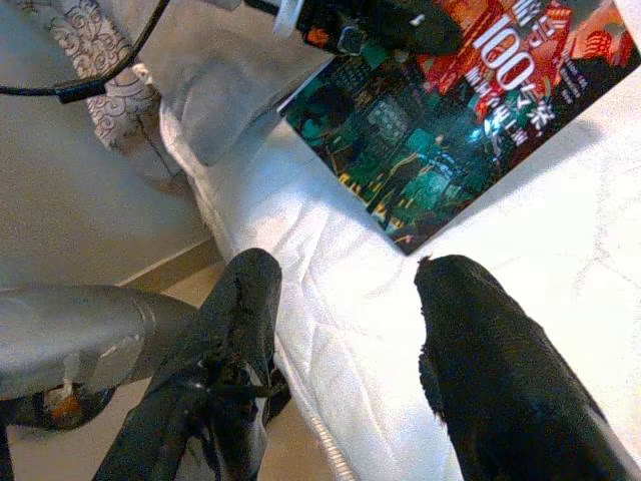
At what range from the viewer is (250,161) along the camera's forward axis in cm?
36.3

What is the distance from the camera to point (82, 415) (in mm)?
869

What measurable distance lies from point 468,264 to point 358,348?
0.614 ft

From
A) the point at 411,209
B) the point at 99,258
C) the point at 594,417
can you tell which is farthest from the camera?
the point at 99,258

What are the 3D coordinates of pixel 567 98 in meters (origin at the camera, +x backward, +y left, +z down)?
(-0.248, -0.152, -0.086)

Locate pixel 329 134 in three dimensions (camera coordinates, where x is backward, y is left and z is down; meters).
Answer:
(-0.272, -0.005, -0.069)

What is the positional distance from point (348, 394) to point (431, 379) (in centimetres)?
18.8

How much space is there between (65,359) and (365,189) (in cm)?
27.5

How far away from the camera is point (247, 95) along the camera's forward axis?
0.34m

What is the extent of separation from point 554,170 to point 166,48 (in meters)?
0.30

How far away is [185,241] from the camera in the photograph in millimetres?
920

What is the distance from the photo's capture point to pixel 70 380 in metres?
0.34

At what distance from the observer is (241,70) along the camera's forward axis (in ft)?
1.07

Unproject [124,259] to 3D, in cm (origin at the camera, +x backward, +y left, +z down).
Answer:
(-88.8, 43.9, 5.0)

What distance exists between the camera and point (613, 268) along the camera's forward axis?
24.8cm

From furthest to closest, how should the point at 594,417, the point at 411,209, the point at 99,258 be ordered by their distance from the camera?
the point at 99,258 → the point at 411,209 → the point at 594,417

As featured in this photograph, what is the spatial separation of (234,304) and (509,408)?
49 mm

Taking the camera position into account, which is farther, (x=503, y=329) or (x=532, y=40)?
(x=532, y=40)

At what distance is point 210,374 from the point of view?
0.06m

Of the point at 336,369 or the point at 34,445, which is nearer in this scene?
the point at 336,369

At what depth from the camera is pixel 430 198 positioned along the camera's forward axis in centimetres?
27.6
